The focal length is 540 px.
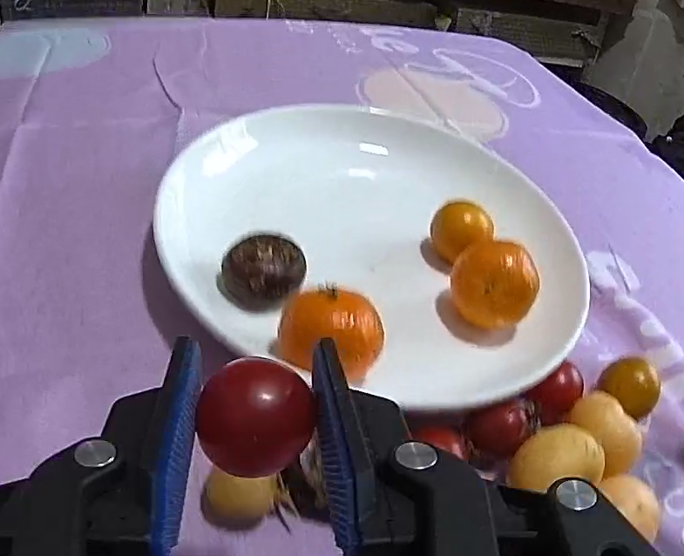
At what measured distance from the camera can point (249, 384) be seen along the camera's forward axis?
0.113m

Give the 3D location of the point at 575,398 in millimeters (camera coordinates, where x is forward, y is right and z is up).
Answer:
(253, 120, -63)

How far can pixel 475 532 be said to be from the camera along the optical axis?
6.8 cm

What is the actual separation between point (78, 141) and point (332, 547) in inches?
13.08

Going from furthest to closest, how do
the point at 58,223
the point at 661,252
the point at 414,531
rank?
1. the point at 661,252
2. the point at 58,223
3. the point at 414,531

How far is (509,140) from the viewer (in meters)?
0.497

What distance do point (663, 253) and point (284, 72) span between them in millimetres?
403

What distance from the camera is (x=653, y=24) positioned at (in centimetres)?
143.6

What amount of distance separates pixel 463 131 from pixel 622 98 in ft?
5.059

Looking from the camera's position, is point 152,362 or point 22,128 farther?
point 22,128

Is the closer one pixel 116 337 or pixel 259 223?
pixel 116 337

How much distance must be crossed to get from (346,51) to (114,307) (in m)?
0.449

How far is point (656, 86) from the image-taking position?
150.5 centimetres

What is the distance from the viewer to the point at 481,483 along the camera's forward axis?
7.9 centimetres

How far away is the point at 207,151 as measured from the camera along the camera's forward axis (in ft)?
1.065

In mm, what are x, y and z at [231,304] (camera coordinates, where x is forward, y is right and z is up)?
(268, -56, -14)

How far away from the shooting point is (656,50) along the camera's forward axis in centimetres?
145.8

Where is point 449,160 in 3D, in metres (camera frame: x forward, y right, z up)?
(0.390, 0.081, 0.085)

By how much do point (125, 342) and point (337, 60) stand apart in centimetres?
42.7

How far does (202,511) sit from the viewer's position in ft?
0.655

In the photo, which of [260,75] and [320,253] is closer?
[320,253]

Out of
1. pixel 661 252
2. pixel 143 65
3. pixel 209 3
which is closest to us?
pixel 661 252

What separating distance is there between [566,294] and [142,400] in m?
0.263
